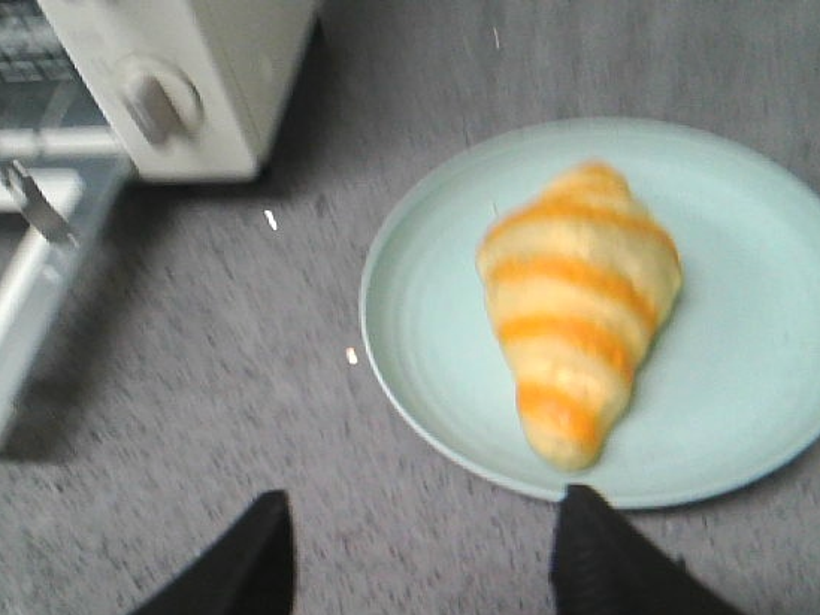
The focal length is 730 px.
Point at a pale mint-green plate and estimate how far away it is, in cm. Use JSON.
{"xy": [753, 366], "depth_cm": 30.0}
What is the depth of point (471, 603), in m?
0.263
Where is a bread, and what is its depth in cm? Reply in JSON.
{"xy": [581, 272], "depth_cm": 28.5}
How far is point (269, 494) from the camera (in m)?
0.113
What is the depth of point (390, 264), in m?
0.336
